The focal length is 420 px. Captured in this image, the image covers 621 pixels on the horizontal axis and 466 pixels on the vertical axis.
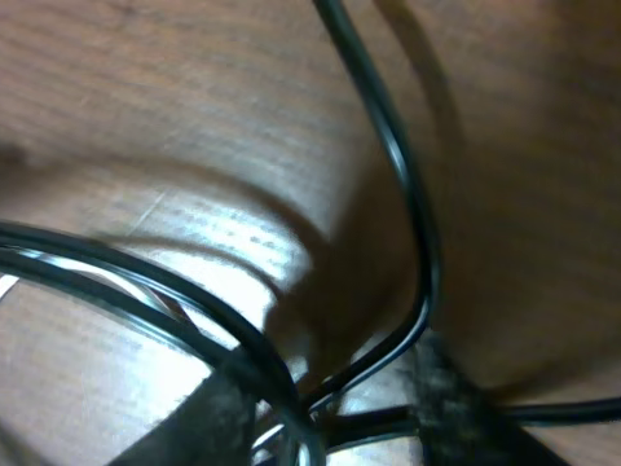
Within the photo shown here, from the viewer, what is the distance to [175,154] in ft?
0.32

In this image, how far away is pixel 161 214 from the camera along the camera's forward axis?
0.10 m

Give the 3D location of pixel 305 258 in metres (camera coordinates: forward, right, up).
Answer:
(0.096, -0.001, -0.006)

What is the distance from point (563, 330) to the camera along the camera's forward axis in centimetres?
8.9

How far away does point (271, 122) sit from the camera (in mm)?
91

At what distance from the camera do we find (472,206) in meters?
0.09

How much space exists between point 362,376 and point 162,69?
0.08 m

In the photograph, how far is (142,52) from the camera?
9.2cm

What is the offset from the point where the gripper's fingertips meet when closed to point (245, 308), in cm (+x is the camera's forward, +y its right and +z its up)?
(0.7, -1.9, 1.6)

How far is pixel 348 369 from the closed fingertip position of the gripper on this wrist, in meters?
0.008

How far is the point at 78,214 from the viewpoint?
0.10 metres

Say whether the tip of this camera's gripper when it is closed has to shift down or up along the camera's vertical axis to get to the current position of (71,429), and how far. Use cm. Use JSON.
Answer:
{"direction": "down", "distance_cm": 2.1}

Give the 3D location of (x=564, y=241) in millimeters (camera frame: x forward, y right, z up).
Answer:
(85, 53, -2)

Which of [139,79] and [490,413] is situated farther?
[139,79]

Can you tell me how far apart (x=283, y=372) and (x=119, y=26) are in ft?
0.27

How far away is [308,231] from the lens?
0.10 meters

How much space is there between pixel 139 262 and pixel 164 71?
4.4 cm

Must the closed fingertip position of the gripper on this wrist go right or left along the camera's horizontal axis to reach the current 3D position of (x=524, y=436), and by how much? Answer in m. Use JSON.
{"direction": "right", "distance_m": 0.026}

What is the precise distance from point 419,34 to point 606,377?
8.4 cm

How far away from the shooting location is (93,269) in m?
0.10

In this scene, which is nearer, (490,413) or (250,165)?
(490,413)

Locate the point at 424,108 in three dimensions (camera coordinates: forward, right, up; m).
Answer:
(0.084, 0.023, 0.025)

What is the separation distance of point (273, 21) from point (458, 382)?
0.08 metres

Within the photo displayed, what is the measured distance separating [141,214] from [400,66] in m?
0.07
